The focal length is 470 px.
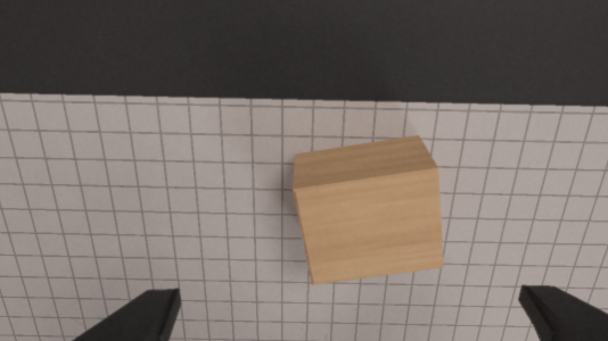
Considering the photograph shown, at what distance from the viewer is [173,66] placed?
0.474ft

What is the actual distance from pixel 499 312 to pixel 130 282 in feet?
0.467

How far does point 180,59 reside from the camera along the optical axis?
0.144 meters

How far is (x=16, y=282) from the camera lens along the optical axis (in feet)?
0.587

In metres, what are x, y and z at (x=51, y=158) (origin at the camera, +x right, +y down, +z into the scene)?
(-0.084, -0.004, 0.157)

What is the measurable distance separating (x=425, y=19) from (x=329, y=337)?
12.5 centimetres

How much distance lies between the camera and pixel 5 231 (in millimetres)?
169

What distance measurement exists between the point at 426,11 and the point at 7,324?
0.194 metres

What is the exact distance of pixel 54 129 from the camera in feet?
0.501

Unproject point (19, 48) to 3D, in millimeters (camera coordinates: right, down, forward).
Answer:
(-85, -37, 143)

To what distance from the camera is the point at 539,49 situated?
0.141m

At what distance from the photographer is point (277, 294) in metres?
0.180

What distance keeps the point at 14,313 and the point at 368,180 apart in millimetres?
152

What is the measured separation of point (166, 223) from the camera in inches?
6.58
